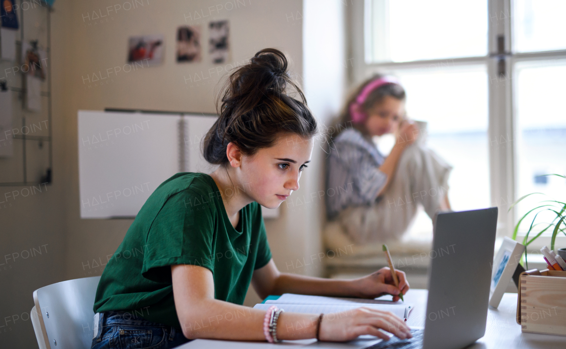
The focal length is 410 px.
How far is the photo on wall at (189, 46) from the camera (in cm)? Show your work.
Edge pixels: (188, 25), (188, 62)
Physical size ≈ 17.3 cm
Size in pixels = 62 − 25 = 37 px
Depth = focal length × physical size ÷ size in pixels = 410 × 17.3 ÷ 37 = 191.7 cm
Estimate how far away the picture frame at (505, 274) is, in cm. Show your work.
Edge pixels: (517, 242), (489, 305)
Physical size ≈ 18.5 cm
Size in pixels = √((517 − 489)² + (305 − 242)²) = 69 px
Depth = focal length × physical size ÷ size in pixels = 410 × 18.5 ÷ 69 = 109.9 cm
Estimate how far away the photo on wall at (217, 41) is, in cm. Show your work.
Edge pixels: (219, 20), (219, 63)
Physical size ≈ 19.9 cm
Size in pixels = 63 − 20 = 43 px
Depth = focal length × physical size ÷ size in pixels = 410 × 19.9 ÷ 43 = 189.7 cm
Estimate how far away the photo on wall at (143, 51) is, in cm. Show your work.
Edge pixels: (128, 49), (163, 49)
Physical size ≈ 17.0 cm
Size in pixels = 163 − 128 = 35 px
Depth = focal length × physical size ÷ size in pixels = 410 × 17.0 ÷ 35 = 199.1 cm
